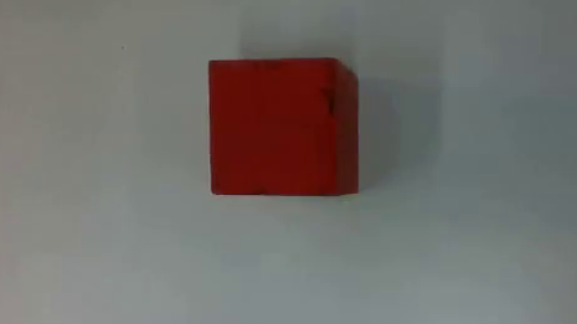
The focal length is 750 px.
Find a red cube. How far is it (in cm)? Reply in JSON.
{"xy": [283, 123], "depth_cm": 27.2}
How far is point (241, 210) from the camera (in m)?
0.33
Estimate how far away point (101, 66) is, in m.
0.34
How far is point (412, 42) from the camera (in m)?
0.31
